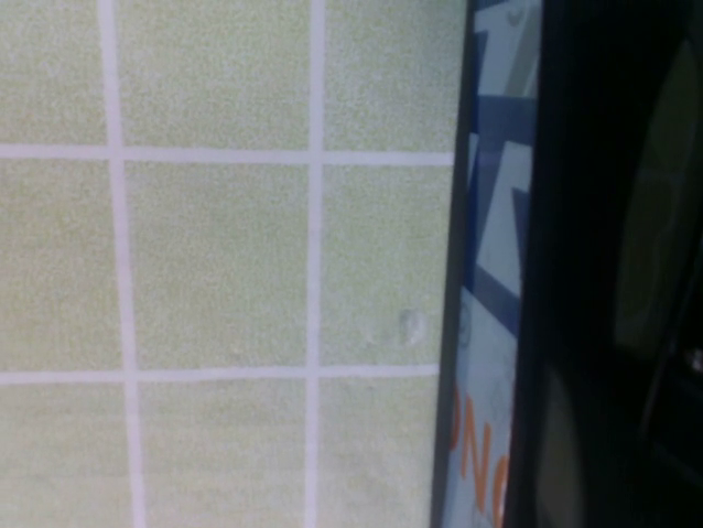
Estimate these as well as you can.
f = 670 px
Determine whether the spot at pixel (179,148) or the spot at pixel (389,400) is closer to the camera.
The spot at pixel (179,148)
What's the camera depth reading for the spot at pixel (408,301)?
15.7 centimetres
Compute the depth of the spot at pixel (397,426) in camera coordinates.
16.4 centimetres
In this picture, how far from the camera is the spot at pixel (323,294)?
15.4 centimetres
